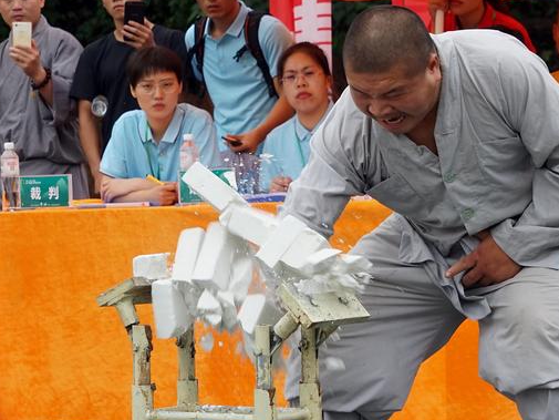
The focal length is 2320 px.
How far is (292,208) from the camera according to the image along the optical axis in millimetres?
5402

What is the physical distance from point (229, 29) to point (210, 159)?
3.20 ft

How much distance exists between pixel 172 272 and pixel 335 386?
73 cm

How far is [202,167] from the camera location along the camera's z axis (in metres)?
4.86

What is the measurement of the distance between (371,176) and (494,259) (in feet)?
1.15

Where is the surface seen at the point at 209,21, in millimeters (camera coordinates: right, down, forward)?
(-304, -821, 10122)

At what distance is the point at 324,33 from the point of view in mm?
11289

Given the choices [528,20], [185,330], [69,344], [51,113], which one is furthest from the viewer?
[528,20]

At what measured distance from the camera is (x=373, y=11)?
4.99 metres

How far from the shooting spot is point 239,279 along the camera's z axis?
478 cm

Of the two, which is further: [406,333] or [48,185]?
[48,185]

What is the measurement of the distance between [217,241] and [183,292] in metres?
0.13

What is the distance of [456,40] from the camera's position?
527 centimetres

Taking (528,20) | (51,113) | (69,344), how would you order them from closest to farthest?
(69,344) → (51,113) → (528,20)

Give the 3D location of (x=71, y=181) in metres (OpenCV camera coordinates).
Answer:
(-0.86, -0.12, 9.59)

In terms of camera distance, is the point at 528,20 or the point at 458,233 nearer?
the point at 458,233

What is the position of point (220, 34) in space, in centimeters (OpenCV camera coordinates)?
(-25, -76, 1003)

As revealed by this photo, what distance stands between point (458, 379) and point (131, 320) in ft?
10.7

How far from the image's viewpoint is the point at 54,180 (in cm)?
887

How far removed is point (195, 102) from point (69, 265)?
11337 millimetres

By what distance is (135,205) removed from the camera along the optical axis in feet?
27.9

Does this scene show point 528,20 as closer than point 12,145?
No

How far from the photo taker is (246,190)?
350 inches
